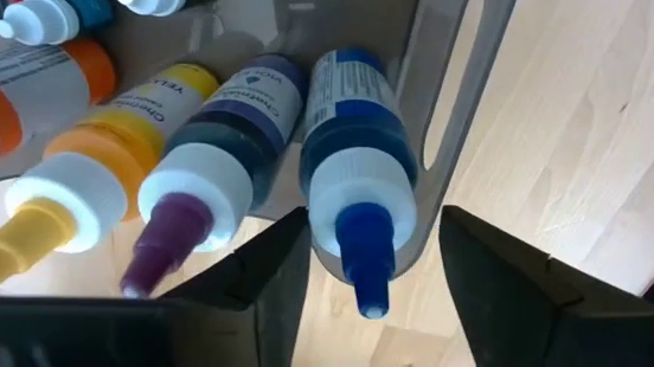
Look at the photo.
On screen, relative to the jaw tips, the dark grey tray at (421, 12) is higher.
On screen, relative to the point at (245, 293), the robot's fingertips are higher.
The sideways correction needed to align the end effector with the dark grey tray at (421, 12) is 29 mm right.
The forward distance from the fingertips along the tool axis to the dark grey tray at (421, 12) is 81 mm.
